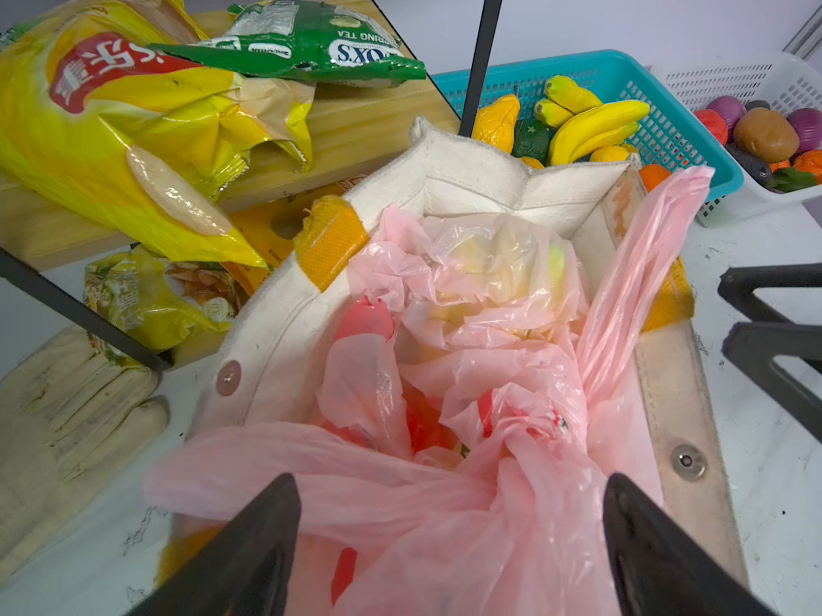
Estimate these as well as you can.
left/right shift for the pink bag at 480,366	1.4 centimetres to the right
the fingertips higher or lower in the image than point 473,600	higher
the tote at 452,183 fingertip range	15.9 centimetres
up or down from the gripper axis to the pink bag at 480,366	down
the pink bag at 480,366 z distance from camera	18.3 centimetres
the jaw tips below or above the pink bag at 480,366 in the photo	below
